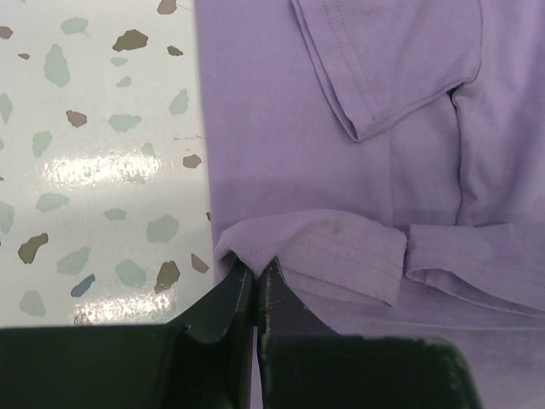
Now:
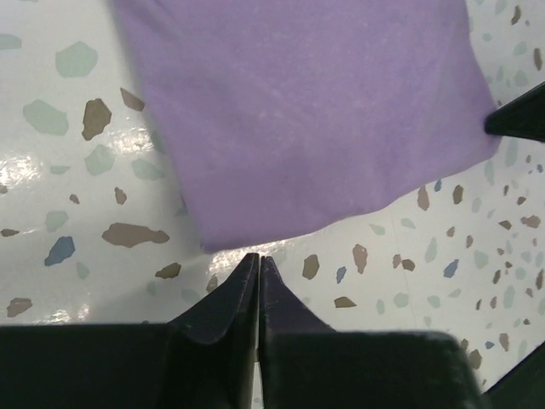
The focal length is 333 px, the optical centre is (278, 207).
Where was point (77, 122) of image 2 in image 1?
[152, 279]
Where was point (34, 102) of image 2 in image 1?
[125, 261]
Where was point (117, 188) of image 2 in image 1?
hidden
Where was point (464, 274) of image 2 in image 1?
out of view
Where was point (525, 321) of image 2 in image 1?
out of view
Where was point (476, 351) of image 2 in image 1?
out of view
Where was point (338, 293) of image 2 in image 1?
out of view
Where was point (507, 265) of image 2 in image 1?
out of view
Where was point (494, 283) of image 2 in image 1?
out of view
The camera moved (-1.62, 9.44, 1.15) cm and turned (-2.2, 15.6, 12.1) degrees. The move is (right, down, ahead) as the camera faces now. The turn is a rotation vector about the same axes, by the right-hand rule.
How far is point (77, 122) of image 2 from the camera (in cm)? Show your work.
Match in image 1: (152, 279)
Lens distortion: small
Corrected for the turn = (152, 279) rotated by (2.2, -15.6, -12.1) degrees = (57, 314)
Parallax in y = 314 - 122 = 192 px
Pixels from centre = 314 - 207 = 107 px
Depth = (focal length · move down - pixels from centre · move ahead) / parallax = (333 · 9.44 - 107 · 1.15) / 192 = (3143.52 - 123.05) / 192 = 3020.47 / 192 = 15.7 cm
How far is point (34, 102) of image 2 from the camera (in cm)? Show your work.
Match in image 1: (125, 261)
Lens distortion: small
Corrected for the turn = (125, 261) rotated by (2.2, -15.6, -12.1) degrees = (16, 303)
Parallax in y = 303 - 102 = 201 px
Pixels from centre = 303 - 207 = 96 px
Depth = (focal length · move down - pixels from centre · move ahead) / parallax = (333 · 9.44 - 96 · 1.15) / 201 = (3143.52 - 110.4) / 201 = 3033.12 / 201 = 15.1 cm
